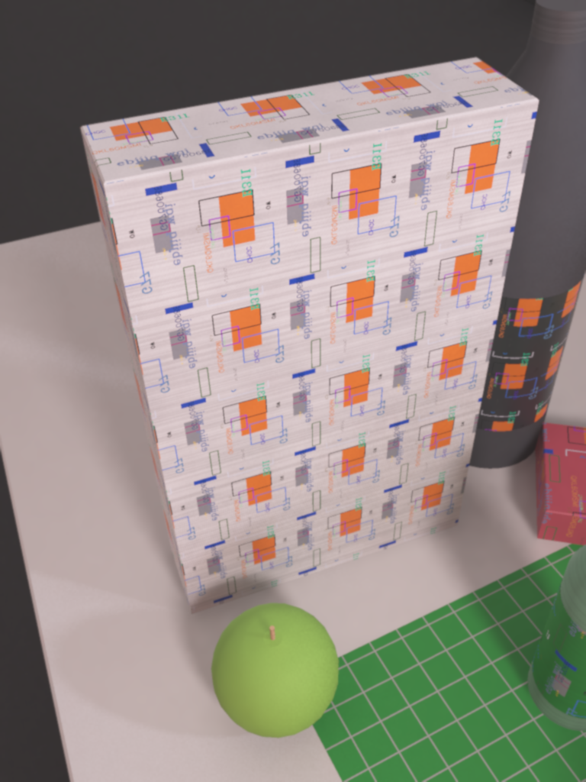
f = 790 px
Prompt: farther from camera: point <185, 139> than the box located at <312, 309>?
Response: Nope

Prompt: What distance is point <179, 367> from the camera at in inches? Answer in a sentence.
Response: Point <179, 367> has a depth from the camera of 14.6 in.

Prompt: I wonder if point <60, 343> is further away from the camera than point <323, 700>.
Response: Yep

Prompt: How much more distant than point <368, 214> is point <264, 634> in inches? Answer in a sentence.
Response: The front-to-back separation from point <368, 214> back to point <264, 634> is 2.7 in.

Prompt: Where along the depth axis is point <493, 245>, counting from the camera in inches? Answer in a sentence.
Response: Relative to the camera, point <493, 245> sits at a depth of 15.4 in.

